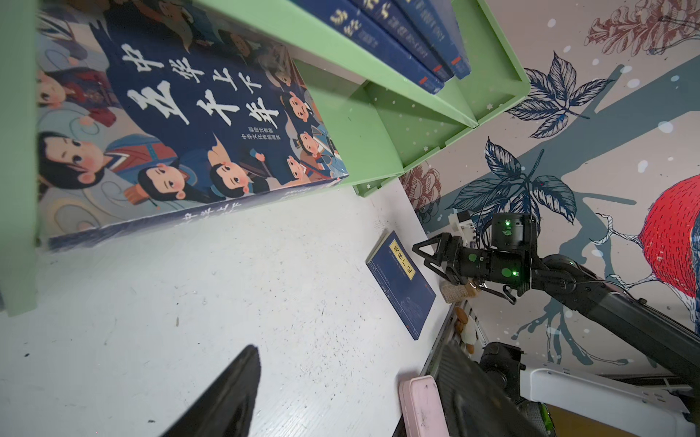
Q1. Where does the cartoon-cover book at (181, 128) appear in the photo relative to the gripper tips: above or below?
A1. Above.

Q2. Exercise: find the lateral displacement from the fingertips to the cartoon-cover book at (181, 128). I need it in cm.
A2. 10.9 centimetres to the left.

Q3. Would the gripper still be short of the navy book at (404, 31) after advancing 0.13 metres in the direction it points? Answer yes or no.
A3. No.

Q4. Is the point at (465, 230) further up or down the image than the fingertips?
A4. Up.

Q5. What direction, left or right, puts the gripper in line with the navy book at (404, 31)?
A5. Right.

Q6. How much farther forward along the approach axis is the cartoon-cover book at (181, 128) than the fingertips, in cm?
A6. ~10.9 centimetres.

